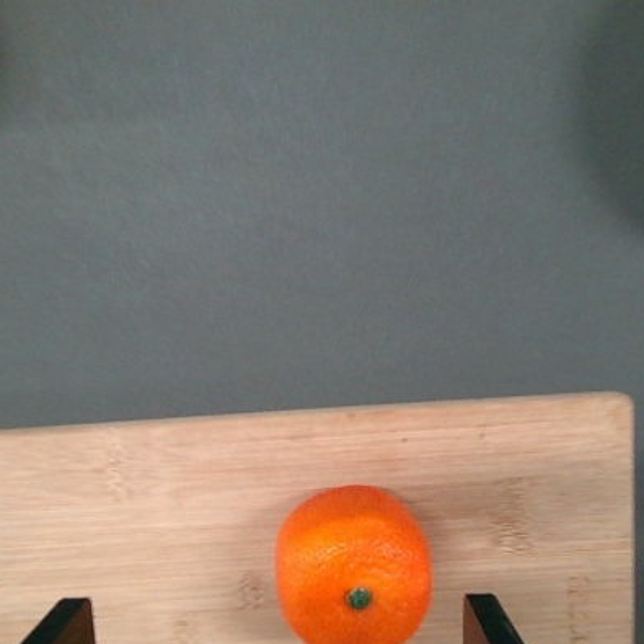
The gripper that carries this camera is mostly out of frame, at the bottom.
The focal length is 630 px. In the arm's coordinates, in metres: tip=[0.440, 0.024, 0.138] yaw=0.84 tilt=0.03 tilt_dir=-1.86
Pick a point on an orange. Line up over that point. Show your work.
Orange: at (354, 561)
Where the gripper would land: (300, 534)
Error right in the image: about 0.022 m
Error up in the image: about -0.008 m
Image right, in the arm's axes = (cos(yaw), sin(yaw)) = (cos(0.84), sin(0.84)) = (0.667, 0.745)
Image up, in the arm's axes = (-sin(yaw), cos(yaw)) = (-0.745, 0.667)
Move = error right * image right + error up * image up = 0.022 * (0.667, 0.745) + (-0.008) * (-0.745, 0.667) = (0.021, 0.011) m
New position = tip + move = (0.440, 0.024) + (0.021, 0.011) = (0.461, 0.035) m
Distance to move = sqrt(0.021^2 + 0.011^2) = 0.024 m
Already lined up (within 0.02 m)? 0.024 >= 0.02, so no
